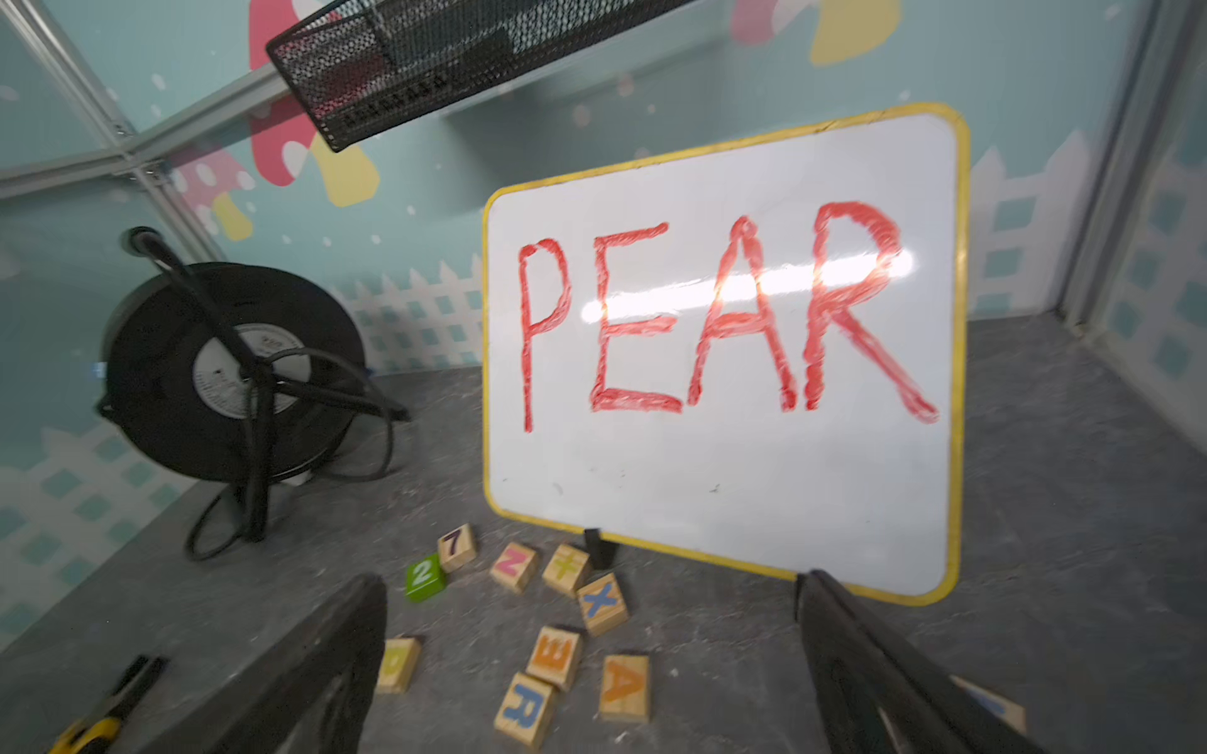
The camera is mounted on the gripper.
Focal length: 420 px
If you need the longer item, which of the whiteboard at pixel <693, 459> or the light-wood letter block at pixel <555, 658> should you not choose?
The light-wood letter block.
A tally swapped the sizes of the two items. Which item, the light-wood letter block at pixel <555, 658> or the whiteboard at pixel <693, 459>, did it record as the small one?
The whiteboard.
